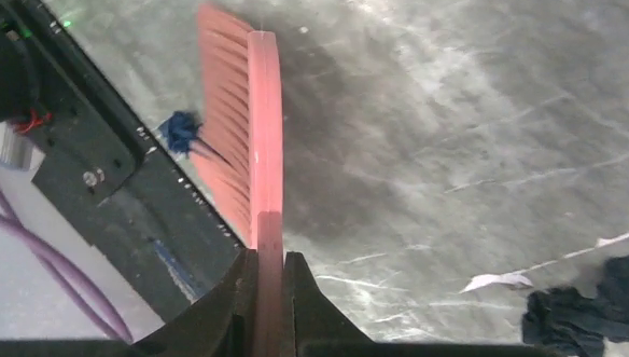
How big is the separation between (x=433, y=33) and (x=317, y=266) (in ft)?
0.472

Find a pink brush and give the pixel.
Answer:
(242, 148)

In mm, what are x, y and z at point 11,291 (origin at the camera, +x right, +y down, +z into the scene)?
(-304, 113, 446)

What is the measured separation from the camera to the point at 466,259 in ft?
0.757

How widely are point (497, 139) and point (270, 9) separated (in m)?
0.114

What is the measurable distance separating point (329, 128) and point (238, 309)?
0.147 m

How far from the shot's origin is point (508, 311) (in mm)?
235

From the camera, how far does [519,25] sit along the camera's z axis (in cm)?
17.7

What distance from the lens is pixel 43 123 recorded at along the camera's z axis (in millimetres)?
293

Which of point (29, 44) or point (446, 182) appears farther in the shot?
point (29, 44)

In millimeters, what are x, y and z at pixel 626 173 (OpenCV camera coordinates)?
(121, -2, 186)

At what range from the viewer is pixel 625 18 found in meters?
0.165

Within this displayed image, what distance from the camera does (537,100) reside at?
0.186m

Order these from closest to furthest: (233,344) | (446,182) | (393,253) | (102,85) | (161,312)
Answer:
(233,344) → (446,182) → (393,253) → (102,85) → (161,312)

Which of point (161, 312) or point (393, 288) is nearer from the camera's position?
point (393, 288)

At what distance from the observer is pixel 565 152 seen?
7.52 inches

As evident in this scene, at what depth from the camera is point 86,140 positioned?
0.940 feet

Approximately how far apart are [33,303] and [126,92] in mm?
293
